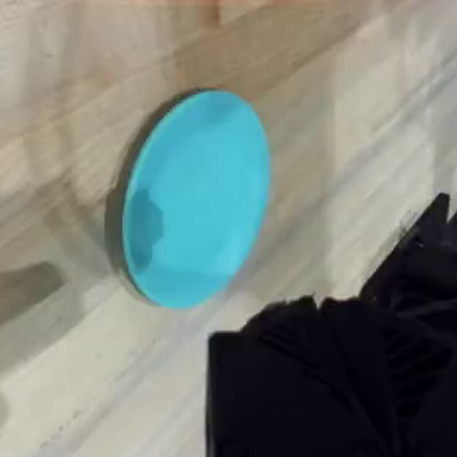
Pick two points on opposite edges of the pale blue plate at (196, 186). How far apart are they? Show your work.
Real size ~ 11.3 cm
Opposite edges: (167, 305), (224, 92)
Size in the image = sqrt((224 - 167)**2 + (305 - 92)**2) = 220 px
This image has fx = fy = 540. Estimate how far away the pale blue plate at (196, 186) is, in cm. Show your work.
Distance = focal length * real size / size in the image = 540 * 11.3 / 220 = 27.7 cm
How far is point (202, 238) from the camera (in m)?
0.29
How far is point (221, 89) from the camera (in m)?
0.28
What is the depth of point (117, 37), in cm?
22.1
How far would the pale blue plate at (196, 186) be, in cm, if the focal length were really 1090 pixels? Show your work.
Distance = focal length * real size / size in the image = 1090 * 11.3 / 220 = 56.0 cm
